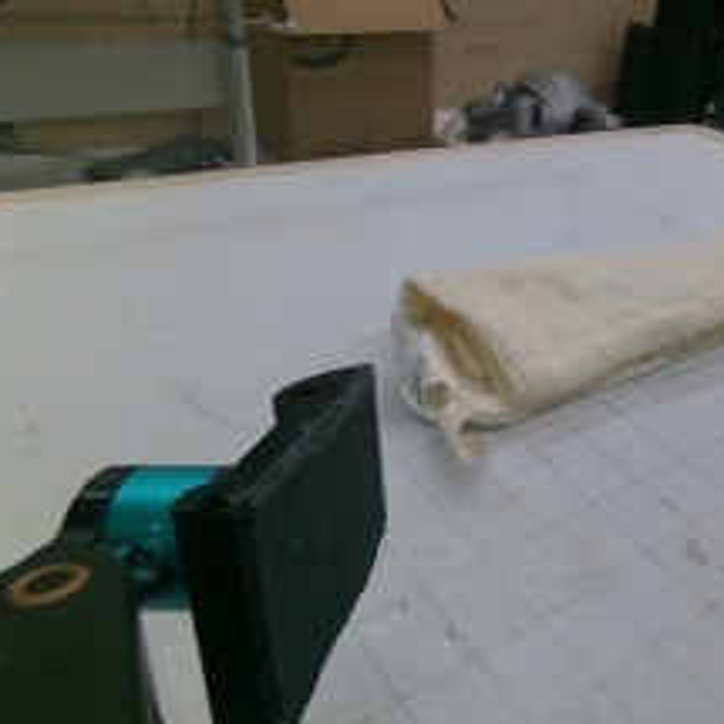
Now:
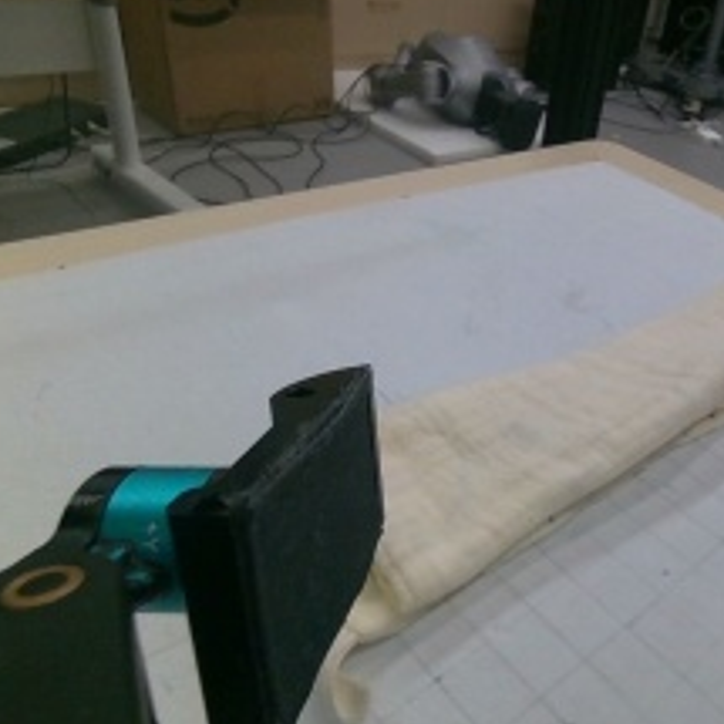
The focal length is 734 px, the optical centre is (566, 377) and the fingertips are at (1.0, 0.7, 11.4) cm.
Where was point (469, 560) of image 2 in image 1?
[576, 369]
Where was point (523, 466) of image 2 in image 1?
[624, 308]
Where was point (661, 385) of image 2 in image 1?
out of view
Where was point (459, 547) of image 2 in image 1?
[567, 358]
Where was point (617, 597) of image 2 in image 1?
[711, 421]
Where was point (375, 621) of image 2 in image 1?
[491, 407]
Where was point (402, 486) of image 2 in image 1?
[513, 315]
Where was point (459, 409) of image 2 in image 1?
[565, 268]
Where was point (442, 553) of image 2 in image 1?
[552, 361]
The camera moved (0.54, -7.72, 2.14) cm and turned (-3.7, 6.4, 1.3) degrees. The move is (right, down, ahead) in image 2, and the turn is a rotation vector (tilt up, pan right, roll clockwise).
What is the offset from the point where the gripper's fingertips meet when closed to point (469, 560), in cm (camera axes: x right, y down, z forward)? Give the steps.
In image 1: (576, 369)
Lens distortion: small
Corrected for the turn = (576, 369) rotated by (3.7, -6.4, -1.3) degrees = (493, 322)
Parallax in y = 322 - 560 = -238 px
Pixels from centre = 322 - 377 = -55 px
Depth = (focal length × move down - pixels from centre × move ahead) / parallax = (734 × (-7.72) - (-55) × 2.14) / (-238) = (-5666.48 - (-117.7)) / (-238) = -5548.78 / (-238) = 23.3 cm
Right of the camera = (x - centre x) × depth / focal length = (469 - 566) × 23.3 / 734 = -3.1 cm
Down from the camera = (y - centre y) × depth / focal length = (560 - 377) × 23.3 / 734 = 5.8 cm
From the fingertips = (right, down, depth) - fingertips = (-3.1, 5.8, 23.3) - (1.0, 0.7, 11.4) = (-4.1, 5.1, 11.9) cm
Would closing now pinch that exact spot? no
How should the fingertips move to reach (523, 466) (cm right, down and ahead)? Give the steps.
In image 1: (624, 308)
Lens distortion: small
Corrected for the turn = (624, 308) rotated by (3.7, -6.4, -1.3) degrees = (540, 260)
Parallax in y = 260 - 466 = -206 px
Pixels from centre = 260 - 377 = -117 px
Depth = (focal length × move down - pixels from centre × move ahead) / parallax = (734 × (-7.72) - (-117) × 2.14) / (-206) = (-5666.48 - (-250.38)) / (-206) = -5416.1 / (-206) = 26.3 cm
Right of the camera = (x - centre x) × depth / focal length = (523 - 566) × 26.3 / 734 = -1.5 cm
Down from the camera = (y - centre y) × depth / focal length = (466 - 377) × 26.3 / 734 = 3.2 cm
From the fingertips = (right, down, depth) - fingertips = (-1.5, 3.2, 26.3) - (1.0, 0.7, 11.4) = (-2.5, 2.5, 14.9) cm
Would closing now pinch that exact spot? no
